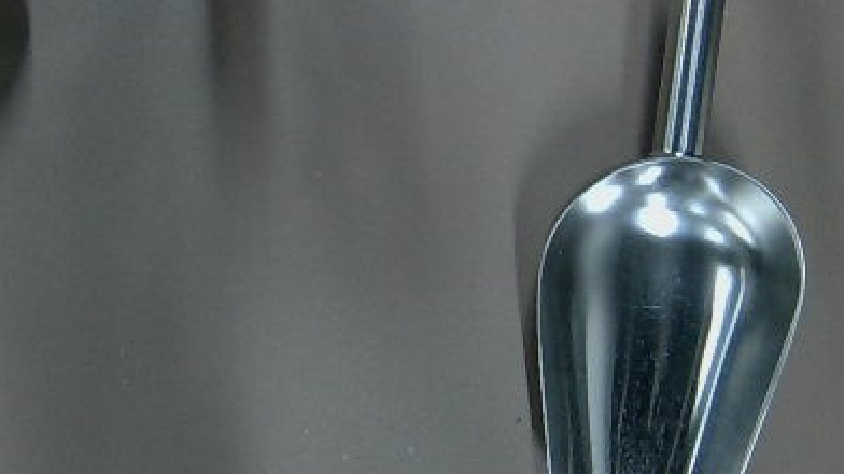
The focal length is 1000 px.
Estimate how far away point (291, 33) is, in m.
0.420
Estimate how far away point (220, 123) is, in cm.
41.8
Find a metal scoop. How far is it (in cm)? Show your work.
Location: (672, 266)
Opposite edges: (591, 187), (801, 257)
Size in the image = √((801 − 591)² + (257 − 187)²) = 221 px
Real size ≈ 7.9 cm
Depth = focal length × real size ÷ size in the image = 1000 × 7.9 ÷ 221 = 35.7 cm
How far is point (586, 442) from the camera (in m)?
0.386
